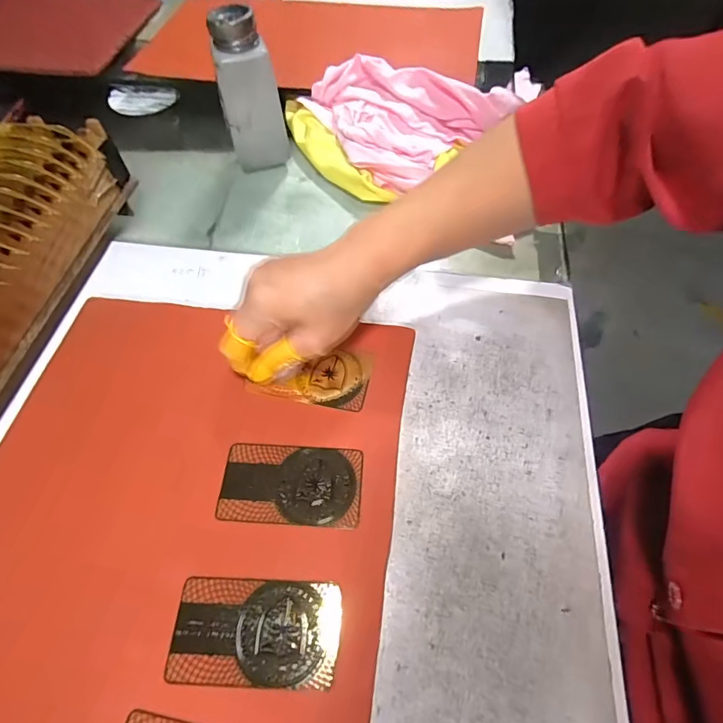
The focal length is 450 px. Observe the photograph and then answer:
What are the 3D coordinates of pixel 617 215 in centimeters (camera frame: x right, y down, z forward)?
(17.6, -10.1, 30.9)

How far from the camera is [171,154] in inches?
19.41

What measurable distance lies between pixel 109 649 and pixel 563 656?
0.785ft

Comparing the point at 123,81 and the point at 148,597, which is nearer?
the point at 148,597

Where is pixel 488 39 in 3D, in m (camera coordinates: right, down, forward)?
(0.183, -0.464, 0.647)

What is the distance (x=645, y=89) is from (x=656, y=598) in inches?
12.11

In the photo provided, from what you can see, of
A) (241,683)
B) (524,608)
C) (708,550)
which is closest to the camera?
(708,550)

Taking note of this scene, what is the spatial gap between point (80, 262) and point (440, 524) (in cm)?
34.7

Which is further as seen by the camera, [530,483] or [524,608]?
[530,483]

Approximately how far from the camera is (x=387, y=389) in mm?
316

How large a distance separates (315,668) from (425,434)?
0.478 ft

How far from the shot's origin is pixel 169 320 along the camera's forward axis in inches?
13.95

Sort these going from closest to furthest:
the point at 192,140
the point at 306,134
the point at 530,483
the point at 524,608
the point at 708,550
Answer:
the point at 708,550 < the point at 524,608 < the point at 530,483 < the point at 306,134 < the point at 192,140

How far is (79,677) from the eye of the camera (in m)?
0.23

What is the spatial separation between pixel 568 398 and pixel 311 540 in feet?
0.64

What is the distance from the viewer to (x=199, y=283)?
382mm

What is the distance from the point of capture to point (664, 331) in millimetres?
1219

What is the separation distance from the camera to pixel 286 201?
44.1 cm

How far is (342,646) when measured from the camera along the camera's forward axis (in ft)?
0.76

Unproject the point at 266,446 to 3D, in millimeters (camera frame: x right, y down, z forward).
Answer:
(-61, 55, 290)

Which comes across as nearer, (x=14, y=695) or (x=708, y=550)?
(x=708, y=550)

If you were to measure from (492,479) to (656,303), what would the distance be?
1174mm

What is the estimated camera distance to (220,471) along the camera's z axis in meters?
0.28
